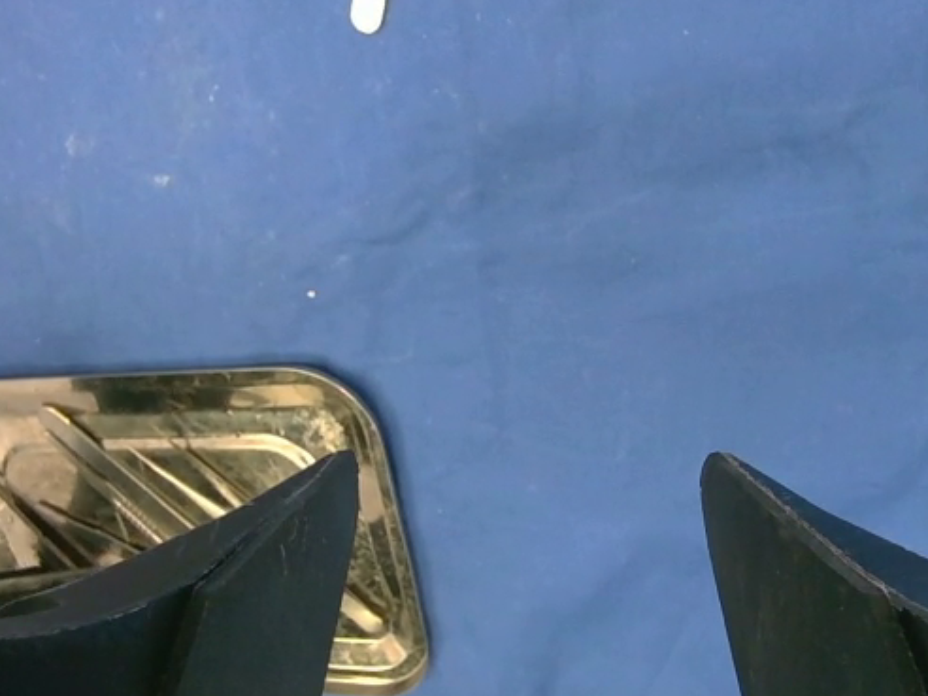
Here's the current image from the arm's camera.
Hey, is the cloth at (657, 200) within 2 inches of your fingertips right now? Answer yes or no.
Answer:
No
